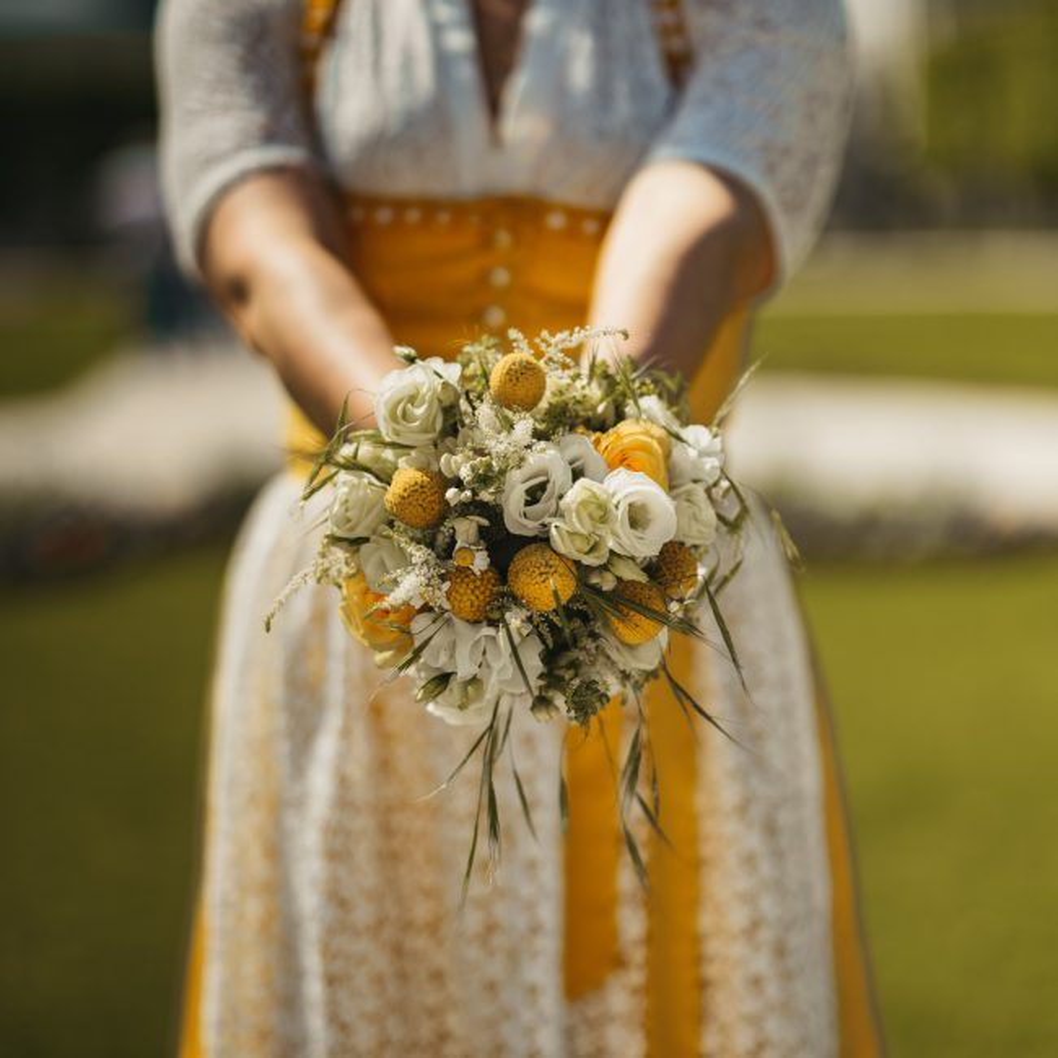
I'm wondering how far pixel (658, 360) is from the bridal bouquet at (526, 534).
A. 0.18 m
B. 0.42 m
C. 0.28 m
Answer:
A
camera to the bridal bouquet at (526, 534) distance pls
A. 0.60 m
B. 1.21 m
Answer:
B
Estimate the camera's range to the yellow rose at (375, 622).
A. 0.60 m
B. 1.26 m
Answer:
B
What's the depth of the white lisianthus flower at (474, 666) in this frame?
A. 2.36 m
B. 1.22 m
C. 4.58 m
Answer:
B
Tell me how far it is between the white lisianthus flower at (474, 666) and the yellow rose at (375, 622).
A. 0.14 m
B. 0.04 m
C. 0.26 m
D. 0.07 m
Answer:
D
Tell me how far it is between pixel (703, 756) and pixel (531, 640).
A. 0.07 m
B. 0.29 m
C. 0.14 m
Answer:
B
